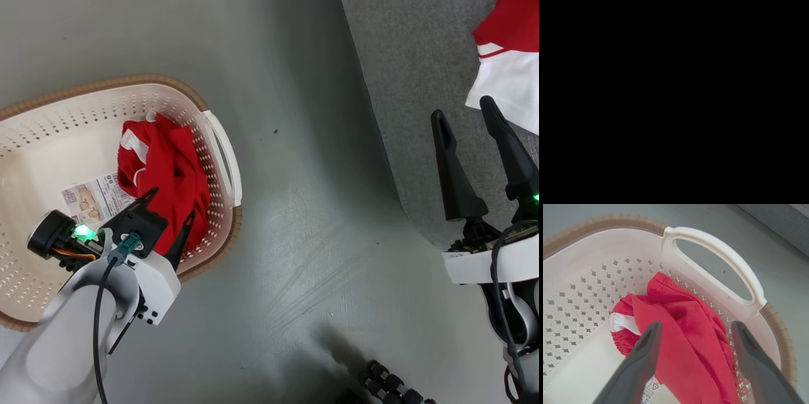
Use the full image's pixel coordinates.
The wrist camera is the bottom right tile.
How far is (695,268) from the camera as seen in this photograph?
17.6 cm

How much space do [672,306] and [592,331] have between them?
0.151 m

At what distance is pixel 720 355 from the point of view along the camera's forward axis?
0.451ft

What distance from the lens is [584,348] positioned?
0.853 ft

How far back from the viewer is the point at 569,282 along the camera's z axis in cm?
18.3

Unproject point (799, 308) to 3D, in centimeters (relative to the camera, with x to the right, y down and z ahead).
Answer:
(25.3, 1.0, 32.7)

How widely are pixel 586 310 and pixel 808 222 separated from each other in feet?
1.157

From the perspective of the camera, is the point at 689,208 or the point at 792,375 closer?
the point at 792,375

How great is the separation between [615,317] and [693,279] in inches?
3.85

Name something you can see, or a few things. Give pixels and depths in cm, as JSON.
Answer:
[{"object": "handle", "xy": [715, 252], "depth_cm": 14.9}]

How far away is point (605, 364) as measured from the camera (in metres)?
0.257

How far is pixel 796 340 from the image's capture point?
0.301 metres

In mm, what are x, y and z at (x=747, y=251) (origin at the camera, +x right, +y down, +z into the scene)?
(157, -116, 367)

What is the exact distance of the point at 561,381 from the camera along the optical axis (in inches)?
9.74

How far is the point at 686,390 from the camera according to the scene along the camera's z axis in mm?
135

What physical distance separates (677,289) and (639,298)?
1.79 inches

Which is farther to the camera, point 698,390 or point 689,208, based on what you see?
point 689,208

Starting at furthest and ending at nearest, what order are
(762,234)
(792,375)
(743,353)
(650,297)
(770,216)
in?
(762,234), (770,216), (650,297), (792,375), (743,353)
